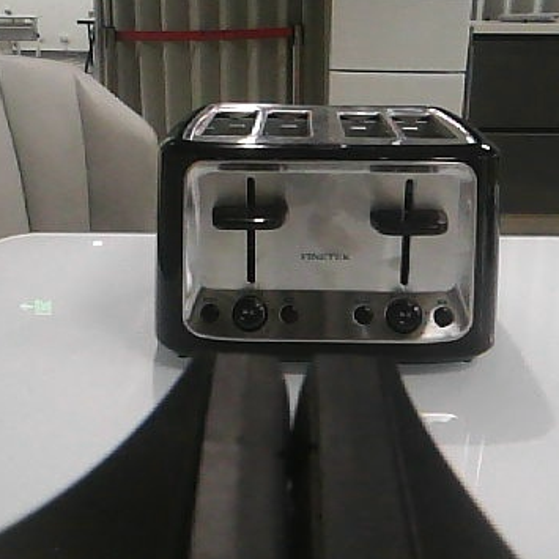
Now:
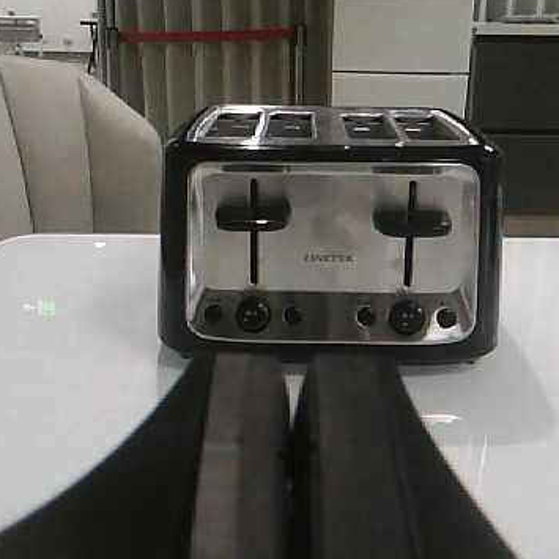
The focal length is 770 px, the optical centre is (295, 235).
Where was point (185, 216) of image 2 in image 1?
[181, 215]
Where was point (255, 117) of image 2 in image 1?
[252, 115]
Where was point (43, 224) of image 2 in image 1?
[40, 223]
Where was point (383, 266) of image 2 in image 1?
[380, 265]
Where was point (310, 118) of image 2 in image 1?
[308, 117]
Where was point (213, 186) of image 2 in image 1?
[209, 185]
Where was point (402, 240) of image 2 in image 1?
[399, 238]
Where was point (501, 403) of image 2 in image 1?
[498, 402]
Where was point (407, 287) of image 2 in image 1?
[404, 285]
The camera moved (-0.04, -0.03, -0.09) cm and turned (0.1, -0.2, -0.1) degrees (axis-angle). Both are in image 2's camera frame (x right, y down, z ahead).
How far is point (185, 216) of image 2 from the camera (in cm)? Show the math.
In image 1: (181, 215)
Lens distortion: small
Without the rotation = (181, 215) rotated by (-0.1, 0.2, 0.1) degrees = (184, 216)
Shift in x = 184 - 185 = -1 px, too small to triangulate
Depth ≈ 56.3 cm
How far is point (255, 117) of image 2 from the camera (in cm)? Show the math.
In image 1: (252, 115)
Lens distortion: small
Without the rotation = (252, 115) rotated by (-0.1, 0.2, 0.1) degrees = (255, 116)
Shift in y = 116 - 117 = -1 px, too small to triangulate
Depth ≈ 69.3 cm
